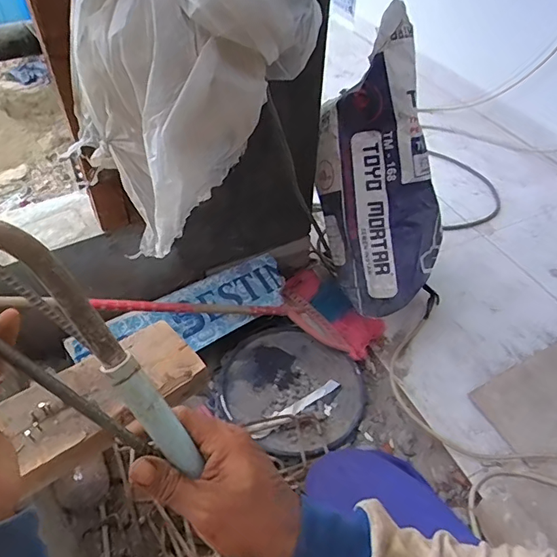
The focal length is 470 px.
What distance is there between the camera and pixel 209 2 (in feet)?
1.753

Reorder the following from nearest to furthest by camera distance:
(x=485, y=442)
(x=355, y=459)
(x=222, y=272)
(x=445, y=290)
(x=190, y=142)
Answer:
(x=190, y=142) → (x=355, y=459) → (x=485, y=442) → (x=222, y=272) → (x=445, y=290)

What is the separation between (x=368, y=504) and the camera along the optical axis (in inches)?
14.54

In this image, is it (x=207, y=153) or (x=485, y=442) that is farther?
(x=485, y=442)

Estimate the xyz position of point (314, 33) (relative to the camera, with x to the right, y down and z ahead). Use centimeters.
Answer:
(4.8, -32.7, 62.4)

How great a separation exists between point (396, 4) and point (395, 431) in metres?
0.780

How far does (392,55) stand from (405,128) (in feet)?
0.413

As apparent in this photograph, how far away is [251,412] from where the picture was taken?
92.7cm

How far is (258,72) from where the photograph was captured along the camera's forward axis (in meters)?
0.598

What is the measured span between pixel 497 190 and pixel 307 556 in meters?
1.423

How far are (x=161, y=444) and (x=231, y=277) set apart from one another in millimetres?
737

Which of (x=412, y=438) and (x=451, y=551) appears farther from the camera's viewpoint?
(x=412, y=438)

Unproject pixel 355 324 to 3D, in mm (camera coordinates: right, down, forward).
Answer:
(173, 104, 1063)

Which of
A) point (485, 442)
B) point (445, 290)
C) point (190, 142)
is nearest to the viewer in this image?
point (190, 142)

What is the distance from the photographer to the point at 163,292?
100.0cm

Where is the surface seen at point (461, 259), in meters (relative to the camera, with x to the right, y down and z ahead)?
(0.485, -0.051, 1.252)

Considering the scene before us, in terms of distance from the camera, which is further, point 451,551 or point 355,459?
point 355,459

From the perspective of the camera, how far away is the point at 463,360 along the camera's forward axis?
1.051 meters

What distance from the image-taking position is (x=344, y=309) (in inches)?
46.17

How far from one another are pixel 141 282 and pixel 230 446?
680 millimetres

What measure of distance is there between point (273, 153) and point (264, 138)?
0.116 feet

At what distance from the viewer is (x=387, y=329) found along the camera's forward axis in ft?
3.546

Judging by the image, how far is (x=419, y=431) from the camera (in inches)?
36.75
